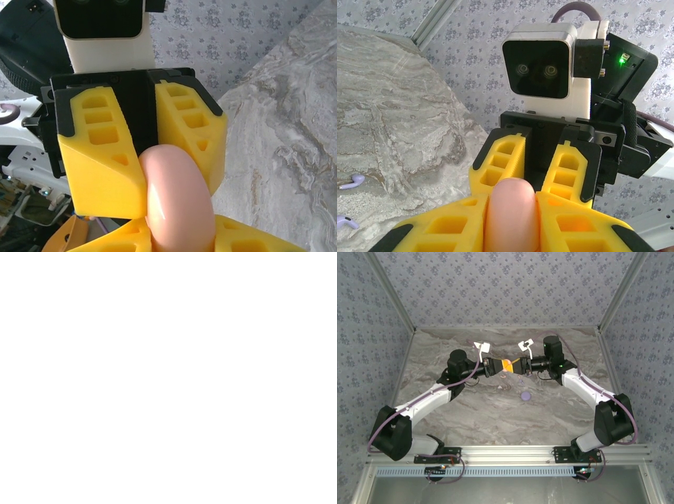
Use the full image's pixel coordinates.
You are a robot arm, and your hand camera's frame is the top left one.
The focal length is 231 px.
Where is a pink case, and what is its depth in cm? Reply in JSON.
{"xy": [178, 218], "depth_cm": 6.7}
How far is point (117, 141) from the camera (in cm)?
9.0
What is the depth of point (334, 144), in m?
0.342
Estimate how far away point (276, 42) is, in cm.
66.7
